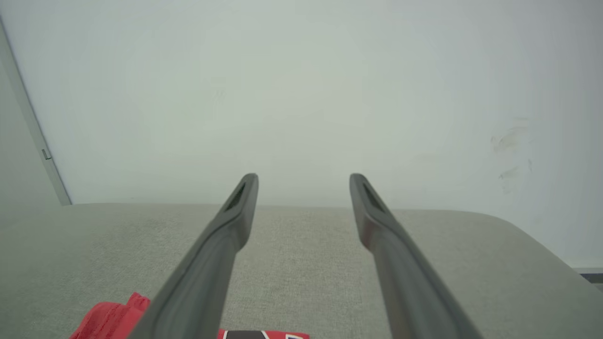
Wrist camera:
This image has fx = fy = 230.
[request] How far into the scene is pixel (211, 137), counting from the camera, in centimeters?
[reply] 66 cm or so.
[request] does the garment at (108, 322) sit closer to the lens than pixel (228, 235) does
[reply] no
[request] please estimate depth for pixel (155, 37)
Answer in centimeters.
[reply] Estimated at 60 cm.
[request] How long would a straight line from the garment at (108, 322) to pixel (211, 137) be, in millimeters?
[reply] Roughly 509 mm.
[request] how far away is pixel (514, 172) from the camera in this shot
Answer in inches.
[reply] 23 in, roughly.
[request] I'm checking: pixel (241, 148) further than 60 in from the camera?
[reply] no
